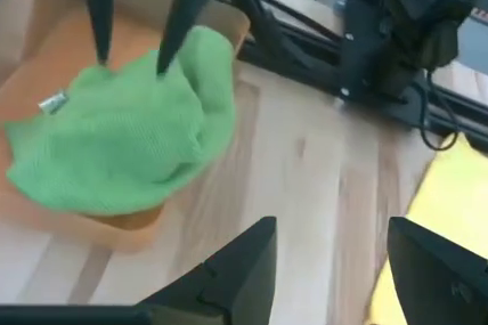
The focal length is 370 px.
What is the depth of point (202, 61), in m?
0.304
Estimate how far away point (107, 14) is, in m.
0.180
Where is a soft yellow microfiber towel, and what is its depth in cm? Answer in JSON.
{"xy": [474, 205], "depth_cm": 44.0}
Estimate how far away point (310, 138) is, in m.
0.408
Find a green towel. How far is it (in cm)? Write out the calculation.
Position in the image: (107, 153)
Edge pixels: (9, 179), (232, 95)
Span in the image = sqrt((232 - 9)^2 + (179 - 95)^2) = 238 px
Actual span ≈ 15.9 cm
Depth = focal length * actual span / span in the image = 370 * 15.9 / 238 = 24.7 cm
